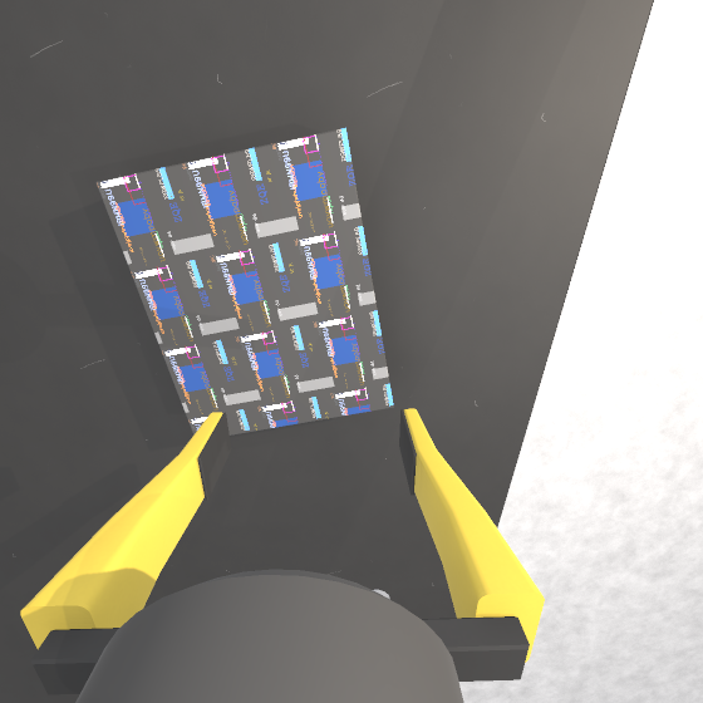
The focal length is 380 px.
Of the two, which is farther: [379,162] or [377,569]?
[377,569]

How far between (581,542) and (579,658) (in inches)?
21.84

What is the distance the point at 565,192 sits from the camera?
246mm

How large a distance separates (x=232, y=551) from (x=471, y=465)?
0.233 metres

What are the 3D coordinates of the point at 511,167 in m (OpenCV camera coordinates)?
(0.103, -0.118, 0.241)

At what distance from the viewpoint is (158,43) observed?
218mm

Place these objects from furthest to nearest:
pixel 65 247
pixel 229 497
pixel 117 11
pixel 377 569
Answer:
pixel 377 569 → pixel 229 497 → pixel 65 247 → pixel 117 11

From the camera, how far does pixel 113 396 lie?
29.5 centimetres

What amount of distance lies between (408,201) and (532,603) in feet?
0.749

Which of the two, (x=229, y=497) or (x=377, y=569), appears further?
(x=377, y=569)

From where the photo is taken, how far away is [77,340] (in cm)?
27.9

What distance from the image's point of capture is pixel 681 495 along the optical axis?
1.107m

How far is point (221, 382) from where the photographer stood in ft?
0.810

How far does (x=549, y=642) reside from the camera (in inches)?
52.13

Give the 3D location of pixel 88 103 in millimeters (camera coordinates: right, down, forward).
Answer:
(-160, -150, 228)

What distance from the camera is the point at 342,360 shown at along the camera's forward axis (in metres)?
0.242

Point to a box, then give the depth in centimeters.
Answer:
(257, 281), 22.5 centimeters

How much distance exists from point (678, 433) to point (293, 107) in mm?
1293
